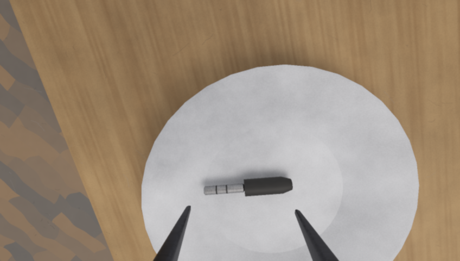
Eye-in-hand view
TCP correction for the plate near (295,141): Right: 4.0 cm, up: 3.1 cm.
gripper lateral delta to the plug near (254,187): Right: 0.9 cm.
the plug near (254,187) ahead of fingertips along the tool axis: 2.4 cm.
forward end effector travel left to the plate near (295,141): 3.8 cm.
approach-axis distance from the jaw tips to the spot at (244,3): 4.7 cm.
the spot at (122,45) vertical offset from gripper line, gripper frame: Up: 9.8 cm.
